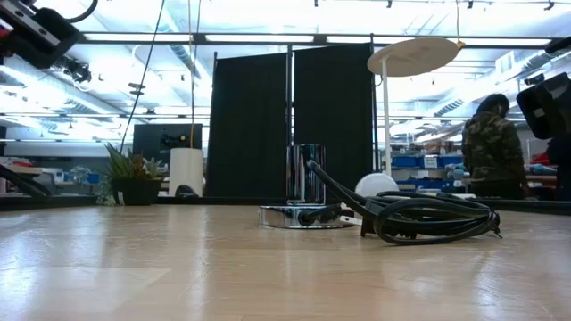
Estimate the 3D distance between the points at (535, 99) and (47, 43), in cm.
53.7
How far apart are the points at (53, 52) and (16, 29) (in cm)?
3.7
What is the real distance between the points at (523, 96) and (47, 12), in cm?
52.7
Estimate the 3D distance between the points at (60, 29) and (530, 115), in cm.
53.2
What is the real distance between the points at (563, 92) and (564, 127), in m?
0.059
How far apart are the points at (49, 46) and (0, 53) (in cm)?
35.9
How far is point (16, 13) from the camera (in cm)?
27.7
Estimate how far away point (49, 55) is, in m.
0.286
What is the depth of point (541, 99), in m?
0.315
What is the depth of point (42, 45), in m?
0.298
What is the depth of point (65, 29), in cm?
31.4
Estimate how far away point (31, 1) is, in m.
0.322
